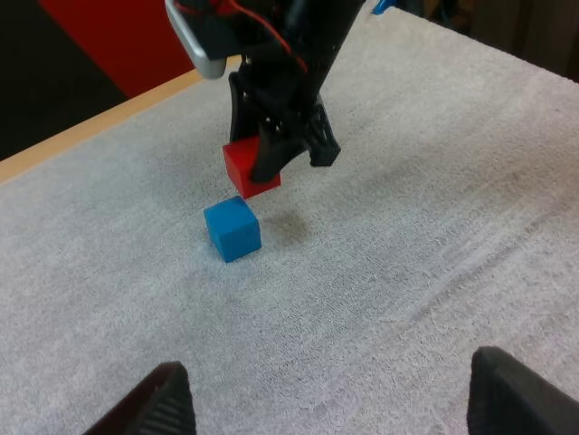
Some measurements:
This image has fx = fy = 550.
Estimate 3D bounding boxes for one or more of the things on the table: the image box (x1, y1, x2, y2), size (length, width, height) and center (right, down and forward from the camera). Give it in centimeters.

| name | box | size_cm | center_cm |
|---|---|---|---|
| blue cube | [204, 196, 261, 263] | [4.3, 3.7, 4.1] | [-5.2, 1.5, 50.5] |

